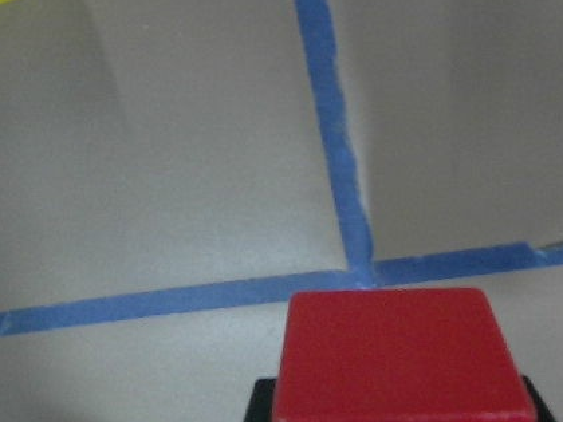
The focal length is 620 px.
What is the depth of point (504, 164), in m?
0.191
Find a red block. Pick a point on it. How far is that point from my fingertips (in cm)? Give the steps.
Where the fingertips would meet: at (390, 411), depth ~ 16.0 cm
Red block: at (402, 405), depth ~ 12.0 cm
Forward = object depth - fingertip depth = 12.0 - 16.0 = -4.0 cm
Right of the fingertips ~ -0.1 cm
Down from the fingertips ~ -1.6 cm
Straight-line distance = sqrt(forward**2 + right**2 + down**2) = sqrt((-4.0)**2 + (-0.1)**2 + (-1.6)**2) = 4.3 cm
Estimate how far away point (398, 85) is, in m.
0.187
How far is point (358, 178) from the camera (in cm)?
19.9
